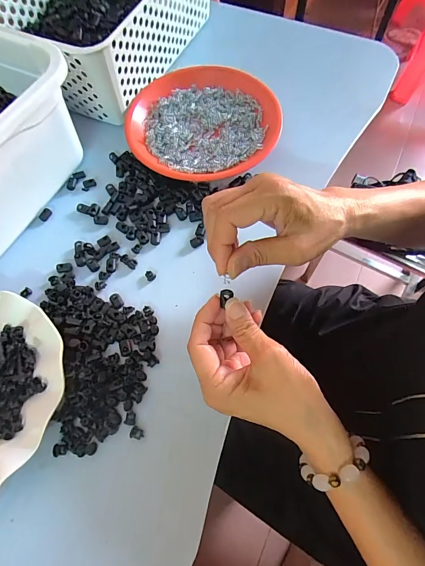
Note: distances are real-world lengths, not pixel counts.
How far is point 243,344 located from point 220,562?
0.84m

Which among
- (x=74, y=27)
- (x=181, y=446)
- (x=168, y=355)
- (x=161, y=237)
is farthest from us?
(x=74, y=27)

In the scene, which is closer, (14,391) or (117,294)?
(14,391)

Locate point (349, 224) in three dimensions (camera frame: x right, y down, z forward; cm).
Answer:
(11.4, -4.9, 27.2)

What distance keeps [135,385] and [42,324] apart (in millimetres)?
108

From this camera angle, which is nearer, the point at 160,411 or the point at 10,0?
the point at 160,411

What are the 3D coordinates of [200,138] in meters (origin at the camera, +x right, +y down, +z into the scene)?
(-0.015, -0.188, 0.424)

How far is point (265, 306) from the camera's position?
351 millimetres

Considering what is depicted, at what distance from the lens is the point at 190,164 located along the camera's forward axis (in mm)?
402

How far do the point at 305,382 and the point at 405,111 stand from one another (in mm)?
1489

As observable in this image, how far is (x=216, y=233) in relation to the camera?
0.804ft

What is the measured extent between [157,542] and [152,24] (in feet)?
1.78

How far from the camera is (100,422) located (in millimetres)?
287

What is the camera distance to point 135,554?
0.812 feet

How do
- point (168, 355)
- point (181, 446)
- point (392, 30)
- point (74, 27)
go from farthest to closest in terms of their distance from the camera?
point (392, 30) → point (74, 27) → point (168, 355) → point (181, 446)

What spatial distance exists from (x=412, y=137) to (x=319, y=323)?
1269mm

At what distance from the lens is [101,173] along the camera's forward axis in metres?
0.41

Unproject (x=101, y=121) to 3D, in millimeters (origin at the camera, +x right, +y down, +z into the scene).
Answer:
(-152, -221, 444)

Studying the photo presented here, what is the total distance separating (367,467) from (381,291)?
876 mm

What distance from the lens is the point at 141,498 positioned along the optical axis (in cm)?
26.6

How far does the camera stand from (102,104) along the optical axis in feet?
1.35

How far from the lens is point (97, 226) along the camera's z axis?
38.0 cm
